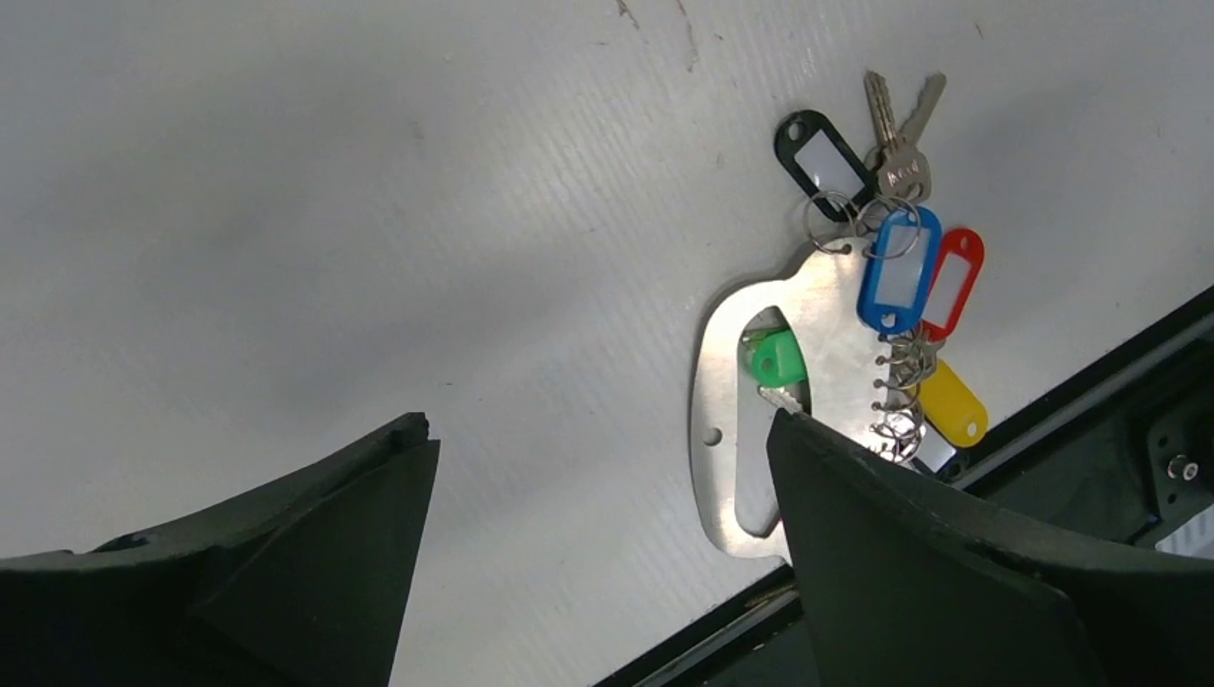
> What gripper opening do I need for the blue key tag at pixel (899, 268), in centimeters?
Around 2.4cm, I'd say.
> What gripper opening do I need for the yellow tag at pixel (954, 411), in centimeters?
Around 2.3cm, I'd say.
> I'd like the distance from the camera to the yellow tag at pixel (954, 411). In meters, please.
0.269m, roughly.
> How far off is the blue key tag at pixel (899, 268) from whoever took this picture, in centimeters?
About 22.9cm from the camera.
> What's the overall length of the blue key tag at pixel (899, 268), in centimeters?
Maybe 4.5cm.
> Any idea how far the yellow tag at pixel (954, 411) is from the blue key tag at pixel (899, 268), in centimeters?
Straight line: 8.2cm.
